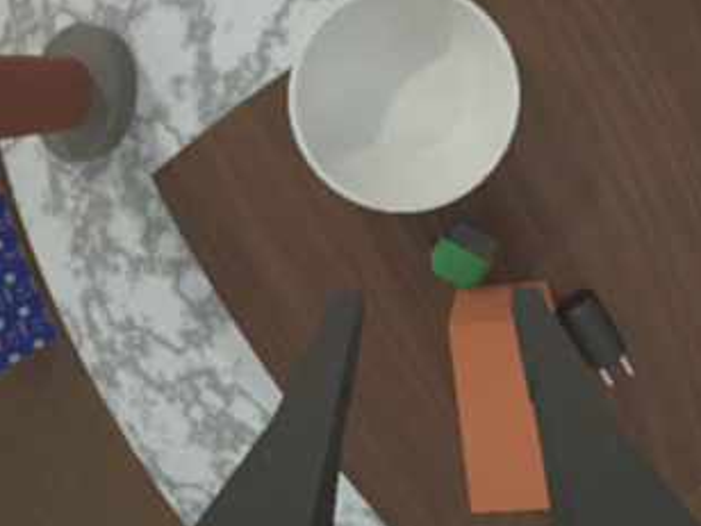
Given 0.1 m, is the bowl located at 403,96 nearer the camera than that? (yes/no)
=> no
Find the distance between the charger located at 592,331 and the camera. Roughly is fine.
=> 22 cm
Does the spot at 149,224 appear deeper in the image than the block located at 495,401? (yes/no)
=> yes
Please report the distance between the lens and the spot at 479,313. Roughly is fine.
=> 22 cm
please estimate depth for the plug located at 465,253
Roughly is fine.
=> 23 cm
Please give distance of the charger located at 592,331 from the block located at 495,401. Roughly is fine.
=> 6 cm
